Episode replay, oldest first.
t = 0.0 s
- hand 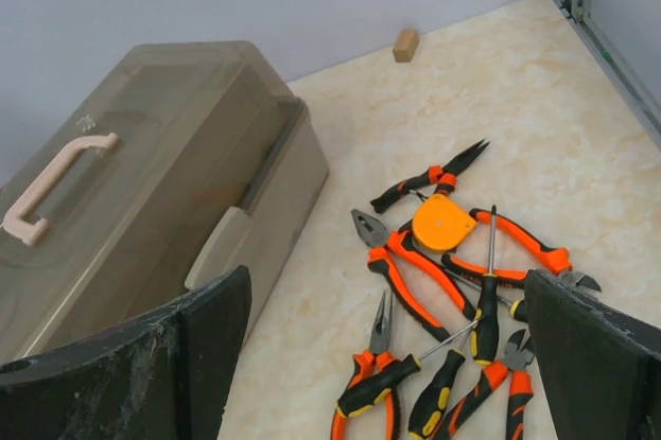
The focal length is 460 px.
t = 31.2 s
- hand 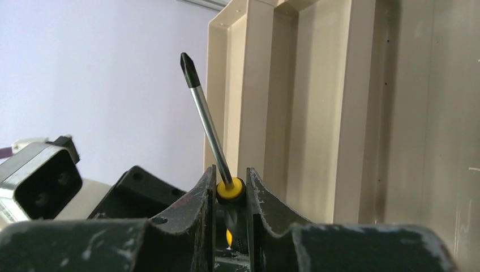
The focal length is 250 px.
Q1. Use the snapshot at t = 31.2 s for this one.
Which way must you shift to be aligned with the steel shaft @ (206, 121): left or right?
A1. left

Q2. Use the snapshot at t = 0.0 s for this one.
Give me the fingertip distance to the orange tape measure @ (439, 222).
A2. ~35.1 centimeters

